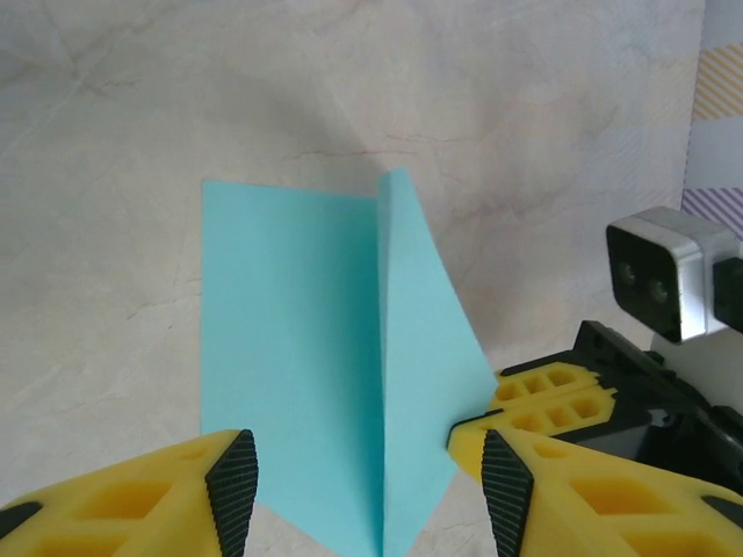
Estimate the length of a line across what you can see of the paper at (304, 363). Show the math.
Actual size ≈ 10.3 cm
Opposite edges: (202, 363), (487, 363)
Size in pixels = 487 - 202 = 285 px
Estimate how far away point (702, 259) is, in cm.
15.1
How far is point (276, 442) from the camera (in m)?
0.177
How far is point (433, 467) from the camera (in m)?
0.187
